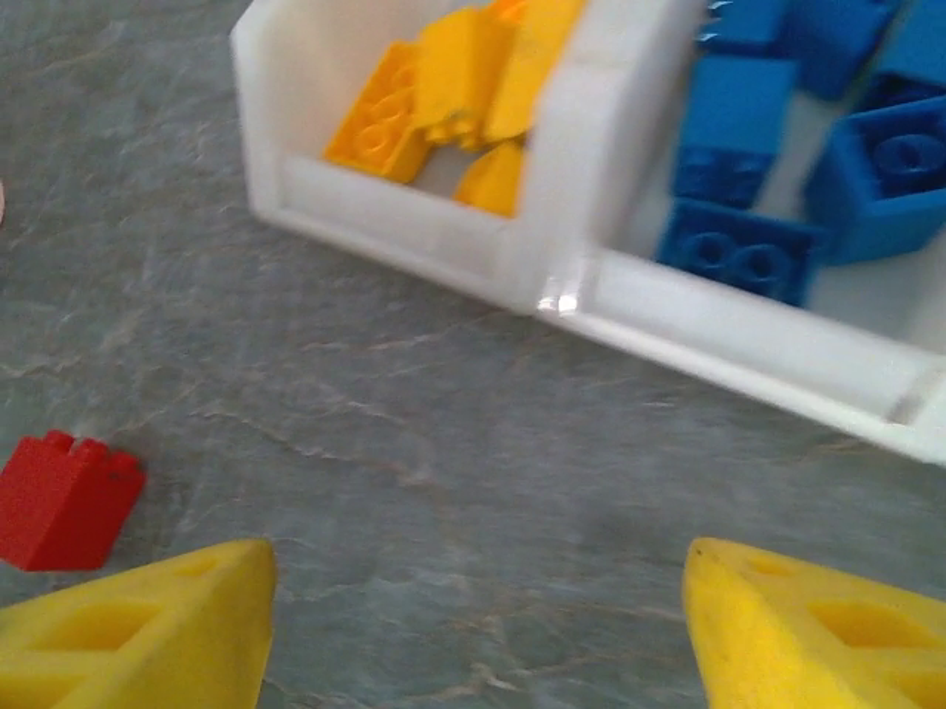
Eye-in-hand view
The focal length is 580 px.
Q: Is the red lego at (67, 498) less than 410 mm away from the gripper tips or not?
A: yes
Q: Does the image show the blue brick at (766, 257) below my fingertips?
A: No.
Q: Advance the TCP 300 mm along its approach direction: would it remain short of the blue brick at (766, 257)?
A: no
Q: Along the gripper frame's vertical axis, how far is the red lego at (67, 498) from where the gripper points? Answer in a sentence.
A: Shift 60 mm down.
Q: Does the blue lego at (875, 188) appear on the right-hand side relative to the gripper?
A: yes
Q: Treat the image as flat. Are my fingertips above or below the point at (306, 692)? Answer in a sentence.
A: In the image, the fingertips are above the point at (306, 692).
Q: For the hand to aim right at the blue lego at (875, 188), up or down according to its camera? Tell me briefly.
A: Up in the wrist-cam view.
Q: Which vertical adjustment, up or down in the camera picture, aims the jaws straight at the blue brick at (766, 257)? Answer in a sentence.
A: Go up.
